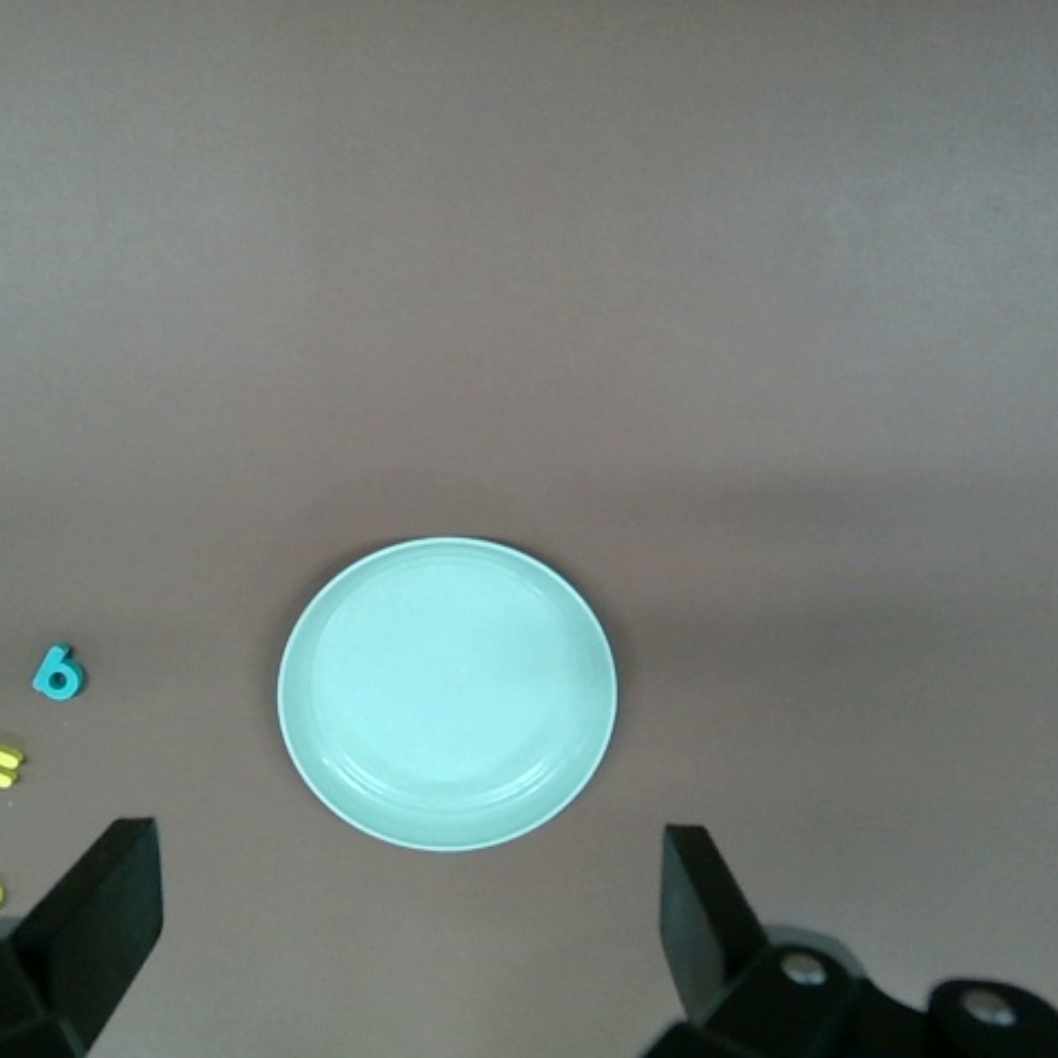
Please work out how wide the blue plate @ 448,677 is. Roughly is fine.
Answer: Approx. 20 centimetres
